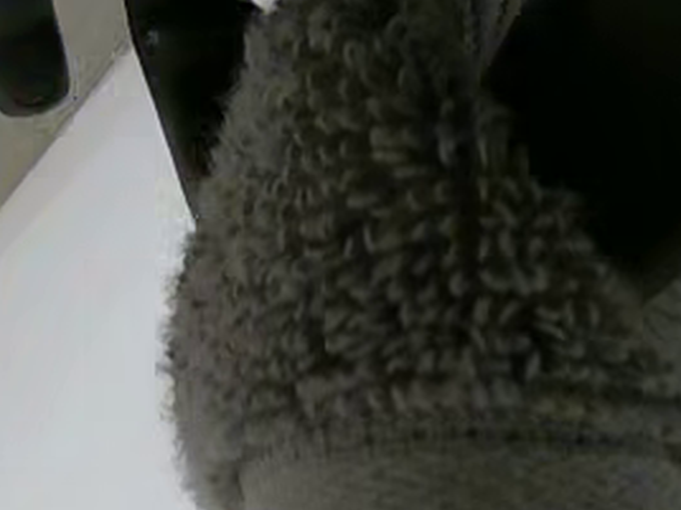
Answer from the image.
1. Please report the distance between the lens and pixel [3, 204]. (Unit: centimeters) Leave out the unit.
68
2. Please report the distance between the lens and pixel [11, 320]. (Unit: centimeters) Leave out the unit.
52
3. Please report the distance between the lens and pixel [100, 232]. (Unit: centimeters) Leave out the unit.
50
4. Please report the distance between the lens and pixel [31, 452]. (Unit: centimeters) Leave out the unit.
39
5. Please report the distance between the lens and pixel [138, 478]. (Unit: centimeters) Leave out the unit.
31
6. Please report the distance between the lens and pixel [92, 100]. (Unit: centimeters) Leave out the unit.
67
